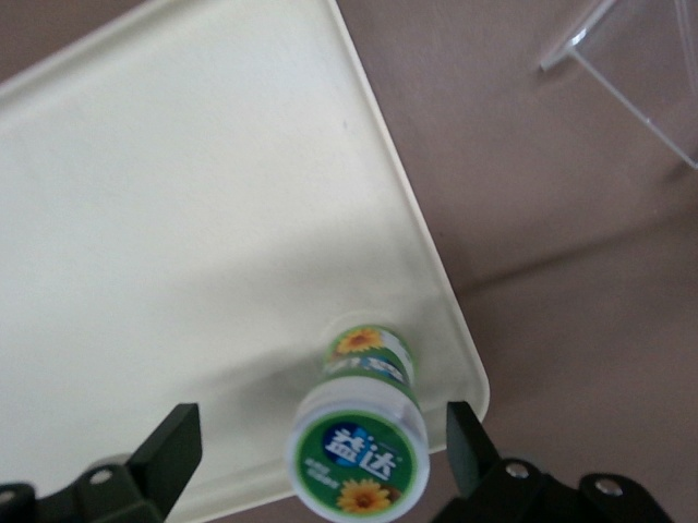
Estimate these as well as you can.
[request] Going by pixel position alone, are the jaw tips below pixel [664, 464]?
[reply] No.
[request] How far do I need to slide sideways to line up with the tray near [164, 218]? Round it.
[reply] Close to 10 cm left.
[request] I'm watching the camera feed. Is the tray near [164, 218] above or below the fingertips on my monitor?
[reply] The tray near [164, 218] appears above the fingertips in the image.
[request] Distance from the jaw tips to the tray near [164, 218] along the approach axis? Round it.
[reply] It's 8 cm.
